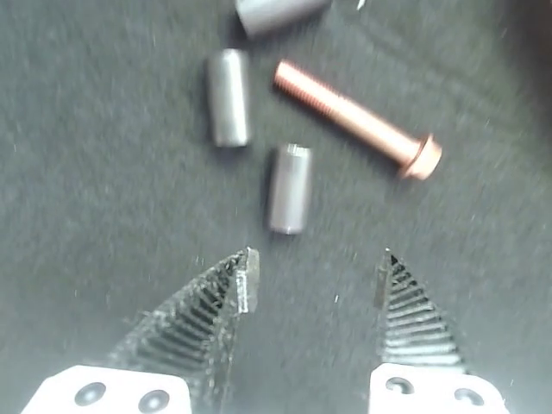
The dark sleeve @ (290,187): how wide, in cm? Roughly 1.9 cm.
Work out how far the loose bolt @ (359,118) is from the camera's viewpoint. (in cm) Its depth is about 16.5 cm.
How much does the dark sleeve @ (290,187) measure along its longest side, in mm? My estimate is 42 mm.
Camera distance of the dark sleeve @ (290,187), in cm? 17.8 cm, roughly.
